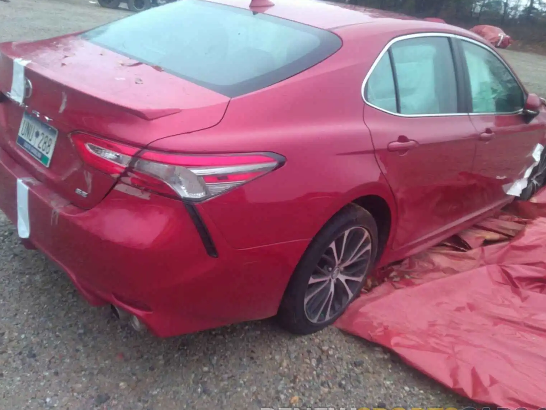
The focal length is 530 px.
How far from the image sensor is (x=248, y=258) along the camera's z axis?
7.00ft

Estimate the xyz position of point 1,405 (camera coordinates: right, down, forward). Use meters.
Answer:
(-1.09, 0.80, 2.13)

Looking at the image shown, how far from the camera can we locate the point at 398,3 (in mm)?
46011

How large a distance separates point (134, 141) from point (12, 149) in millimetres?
943

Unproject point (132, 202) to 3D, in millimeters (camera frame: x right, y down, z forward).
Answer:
(-521, -10, 1948)

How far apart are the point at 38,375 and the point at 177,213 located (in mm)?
1038

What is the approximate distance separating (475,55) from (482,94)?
263 millimetres

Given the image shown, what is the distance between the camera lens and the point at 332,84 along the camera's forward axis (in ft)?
7.86

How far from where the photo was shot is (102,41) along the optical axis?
2.82 metres

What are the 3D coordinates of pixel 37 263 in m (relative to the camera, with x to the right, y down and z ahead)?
(-1.33, 0.33, 2.98)

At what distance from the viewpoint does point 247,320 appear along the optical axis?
2.35 meters

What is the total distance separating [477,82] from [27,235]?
2832 millimetres

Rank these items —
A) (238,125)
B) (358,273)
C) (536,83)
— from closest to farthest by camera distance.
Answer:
(238,125) < (358,273) < (536,83)

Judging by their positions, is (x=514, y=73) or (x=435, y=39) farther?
(x=514, y=73)

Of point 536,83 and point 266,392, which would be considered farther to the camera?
point 536,83

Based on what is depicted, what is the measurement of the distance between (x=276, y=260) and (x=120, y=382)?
2.87ft

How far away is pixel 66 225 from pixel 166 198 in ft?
1.61

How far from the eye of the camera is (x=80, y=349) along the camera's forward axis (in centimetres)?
246

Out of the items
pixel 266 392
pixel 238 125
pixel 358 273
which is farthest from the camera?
pixel 358 273

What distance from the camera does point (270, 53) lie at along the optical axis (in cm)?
248

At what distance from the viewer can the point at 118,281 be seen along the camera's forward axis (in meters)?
2.01

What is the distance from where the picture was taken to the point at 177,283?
201 cm

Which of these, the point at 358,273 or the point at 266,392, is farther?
the point at 358,273
